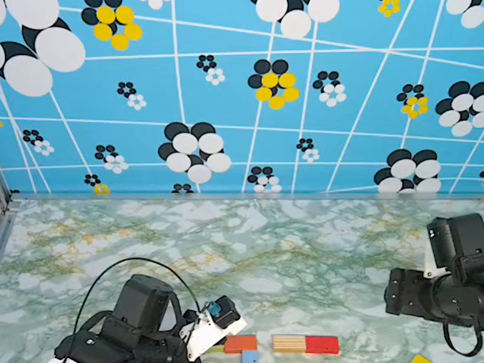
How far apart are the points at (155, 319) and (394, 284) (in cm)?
35.0
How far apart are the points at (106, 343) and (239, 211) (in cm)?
64.3
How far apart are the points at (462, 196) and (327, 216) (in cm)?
34.2
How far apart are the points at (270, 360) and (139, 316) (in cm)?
40.5
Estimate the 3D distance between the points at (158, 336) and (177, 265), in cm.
42.8
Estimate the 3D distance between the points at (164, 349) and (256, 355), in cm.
31.9
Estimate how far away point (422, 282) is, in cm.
74.1
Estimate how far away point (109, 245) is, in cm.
114.5
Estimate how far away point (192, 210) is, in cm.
120.9
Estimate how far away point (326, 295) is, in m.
1.06
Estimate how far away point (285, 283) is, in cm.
107.8
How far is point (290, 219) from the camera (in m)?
1.19
